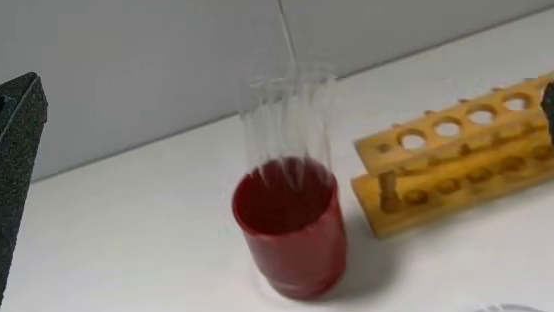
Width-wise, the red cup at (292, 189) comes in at 2.8 inches.
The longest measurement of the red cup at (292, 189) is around 4.5 inches.
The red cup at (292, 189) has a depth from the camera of 20.0 inches.
